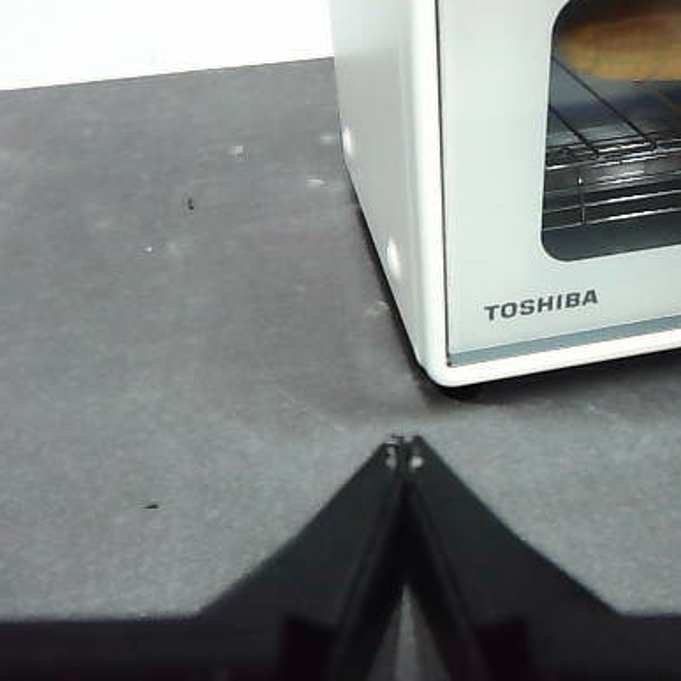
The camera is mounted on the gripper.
Left/right offset of the oven with respect to the end effector in centimetres? Reply in plain English. -> About 3.2 cm to the right, I think.
If we only count the gripper's forward direction, how far is the oven from the fingertips in centimetres? Reply in plain English. -> Approx. 13.2 cm.
Gripper vs the oven in the camera picture: move up or move down to point straight at it? Reply in plain English. -> Up, in the camera frame.
